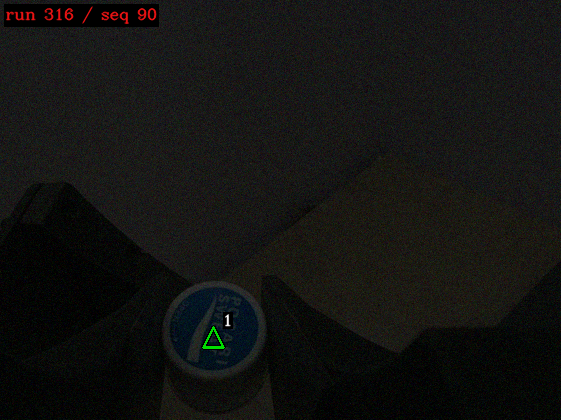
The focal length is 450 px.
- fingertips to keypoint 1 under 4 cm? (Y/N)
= Y
